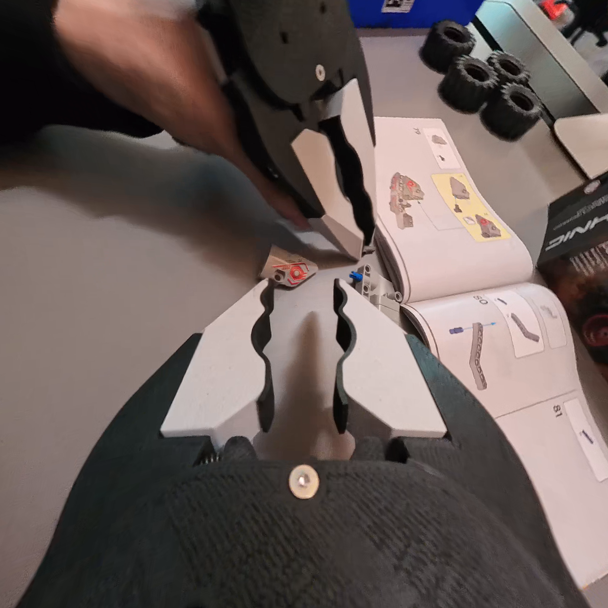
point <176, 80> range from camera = 115 millimetres
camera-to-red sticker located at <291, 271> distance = 177 millimetres
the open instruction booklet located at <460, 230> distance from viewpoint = 217 millimetres
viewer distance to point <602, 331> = 202 millimetres
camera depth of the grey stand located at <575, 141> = 308 millimetres
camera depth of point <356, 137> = 151 millimetres
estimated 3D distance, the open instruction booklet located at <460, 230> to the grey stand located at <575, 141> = 253 millimetres
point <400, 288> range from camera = 194 millimetres
